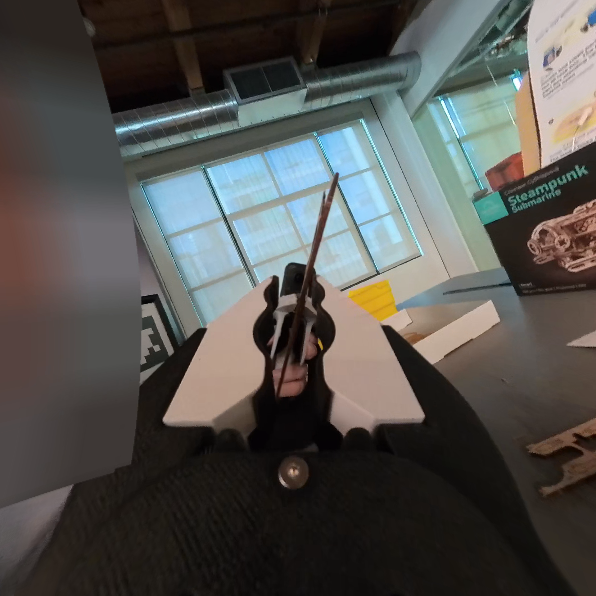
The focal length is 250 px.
By what amount is the spot at pixel (480, 192) deeper than the spot at pixel (309, 368)?
A) 2.82 m B) 0.87 m C) 0.48 m D) 1.57 m
Answer: A)
By what amount is the spot at pixel (365, 156) deeper than the spot at pixel (467, 347)?
A) 2.10 m B) 3.17 m
Answer: B)
By what amount is the spot at pixel (408, 169) deeper than the spot at pixel (149, 70)?
A) 0.48 m B) 1.43 m C) 1.00 m D) 0.69 m
Answer: C)
